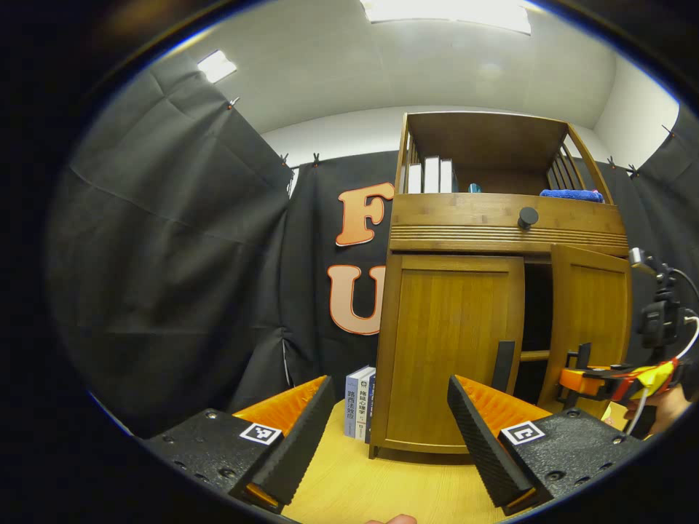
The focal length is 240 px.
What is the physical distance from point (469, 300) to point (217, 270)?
0.847 meters

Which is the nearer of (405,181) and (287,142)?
(405,181)

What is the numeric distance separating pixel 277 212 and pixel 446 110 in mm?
931

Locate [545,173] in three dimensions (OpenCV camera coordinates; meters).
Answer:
(0.806, -0.448, 0.661)

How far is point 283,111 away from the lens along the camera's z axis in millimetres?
1935

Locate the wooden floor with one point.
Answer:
(380,491)

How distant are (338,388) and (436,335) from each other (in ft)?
2.515

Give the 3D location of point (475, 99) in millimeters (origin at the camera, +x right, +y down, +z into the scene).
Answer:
(1012, -1677, 1355)

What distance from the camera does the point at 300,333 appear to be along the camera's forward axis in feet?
3.399

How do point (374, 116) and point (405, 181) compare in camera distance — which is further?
point (374, 116)

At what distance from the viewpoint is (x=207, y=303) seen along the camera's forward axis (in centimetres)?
73.9

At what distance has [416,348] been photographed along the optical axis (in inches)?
15.78

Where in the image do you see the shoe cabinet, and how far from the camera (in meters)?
(504,291), 0.357 meters

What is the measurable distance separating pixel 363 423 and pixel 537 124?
1.236 m

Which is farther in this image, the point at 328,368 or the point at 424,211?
the point at 328,368

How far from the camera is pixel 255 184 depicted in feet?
3.354

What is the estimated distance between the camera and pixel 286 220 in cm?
117.3

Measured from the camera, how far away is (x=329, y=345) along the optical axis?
986 millimetres

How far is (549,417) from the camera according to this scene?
0.053 meters

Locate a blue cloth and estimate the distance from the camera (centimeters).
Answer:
(571, 194), 33.9 centimeters
